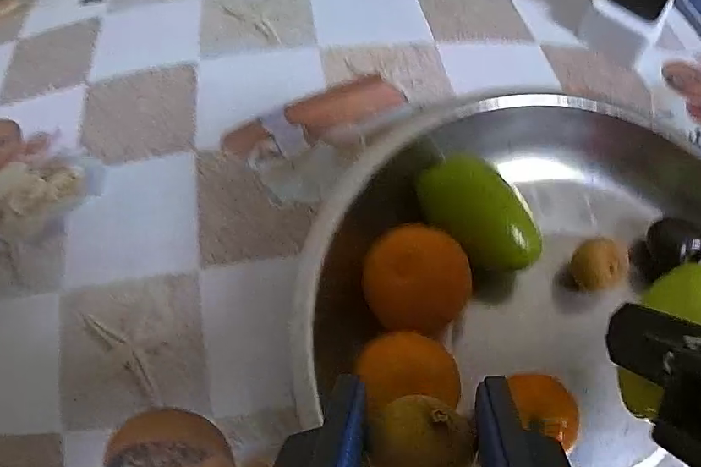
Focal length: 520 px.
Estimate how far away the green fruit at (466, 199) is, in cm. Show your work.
Physical size: about 5.5 cm
Edges: (432, 165), (530, 264)
Size in the image = sqrt((530 - 432)^2 + (264 - 165)^2) = 139 px
Depth = focal length * physical size / size in the image = 520 * 5.5 / 139 = 20.6 cm
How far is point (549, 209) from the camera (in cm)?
23.7
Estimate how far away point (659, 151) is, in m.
0.24
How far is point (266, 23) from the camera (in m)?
0.27
